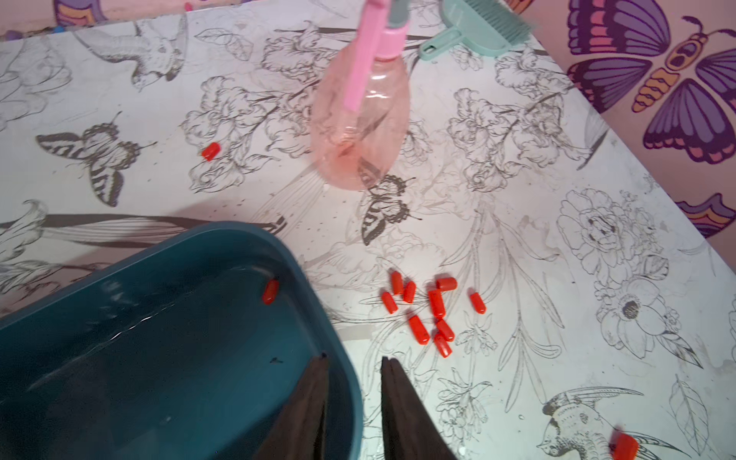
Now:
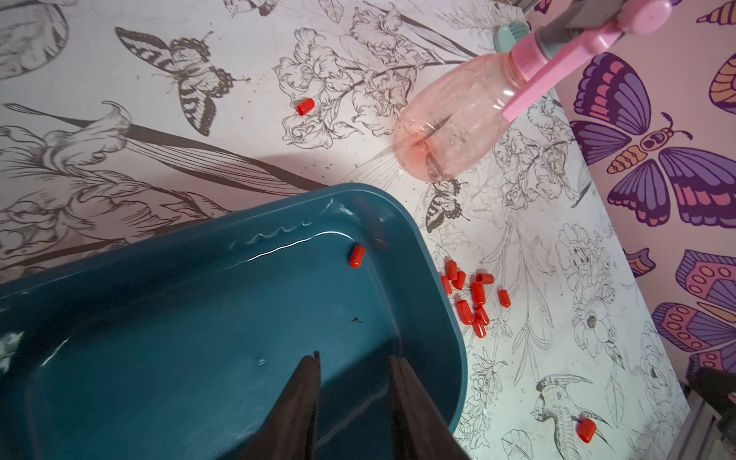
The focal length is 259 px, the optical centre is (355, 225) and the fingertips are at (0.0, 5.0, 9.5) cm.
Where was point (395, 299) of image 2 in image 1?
[316, 330]
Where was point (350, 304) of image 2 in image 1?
[267, 344]
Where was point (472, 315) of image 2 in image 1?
[429, 332]
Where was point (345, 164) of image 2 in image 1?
[259, 196]
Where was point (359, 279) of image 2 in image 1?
[275, 314]
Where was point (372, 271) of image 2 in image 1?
[290, 302]
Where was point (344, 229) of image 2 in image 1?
[251, 264]
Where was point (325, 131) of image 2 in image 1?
[236, 169]
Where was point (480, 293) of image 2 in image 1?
[439, 303]
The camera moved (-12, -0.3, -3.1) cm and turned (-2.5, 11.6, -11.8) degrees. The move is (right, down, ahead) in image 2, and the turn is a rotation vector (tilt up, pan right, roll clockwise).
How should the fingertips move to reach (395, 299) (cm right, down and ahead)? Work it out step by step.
Match in image 1: (316, 330)
Lens distortion: small
With the camera's turn undone = (316, 330) rotated by (2.5, -11.6, 11.8) degrees = (240, 307)
Shift in x = 240 - 395 = -155 px
Pixels from centre = 240 - 355 = -115 px
Depth = (focal length × move right - pixels from centre × move ahead) / shift = (259 × (-12) - (-115) × (-3.1)) / (-155) = (-3108 - 356.5) / (-155) = -3464.5 / (-155) = 22.4 cm
Right of the camera ≈ 3.5 cm
Down from the camera ≈ 6.0 cm
Offset = (right, down, depth) - fingertips = (3.5, 6.0, 22.4) - (0.0, 5.0, 9.5) = (3.5, 1.0, 12.9) cm
Is that point where the fingertips would close? no
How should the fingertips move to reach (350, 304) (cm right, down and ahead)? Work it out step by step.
Match in image 1: (267, 344)
Lens distortion: small
With the camera's turn undone = (267, 344) rotated by (2.5, -11.6, 11.8) degrees = (181, 315)
Shift in x = 181 - 350 = -169 px
Pixels from centre = 181 - 355 = -174 px
Depth = (focal length × move right - pixels from centre × move ahead) / shift = (259 × (-12) - (-174) × (-3.1)) / (-169) = (-3108 - 539.4) / (-169) = -3647.4 / (-169) = 21.6 cm
Right of the camera ≈ -0.3 cm
Down from the camera ≈ 6.2 cm
Offset = (right, down, depth) - fingertips = (-0.3, 6.2, 21.6) - (0.0, 5.0, 9.5) = (-0.3, 1.2, 12.1) cm
Is that point where the fingertips would close? no
